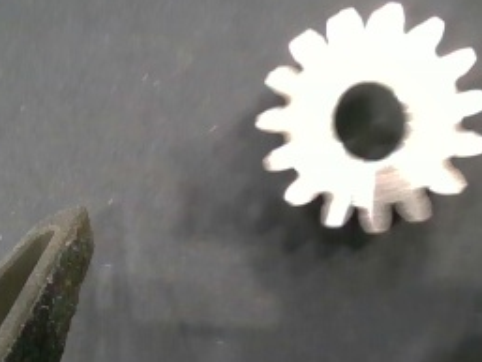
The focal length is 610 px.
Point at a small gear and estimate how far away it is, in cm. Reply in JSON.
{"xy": [376, 109], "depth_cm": 13.9}
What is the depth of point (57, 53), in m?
0.146
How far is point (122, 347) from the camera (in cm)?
15.3
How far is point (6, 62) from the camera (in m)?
0.147
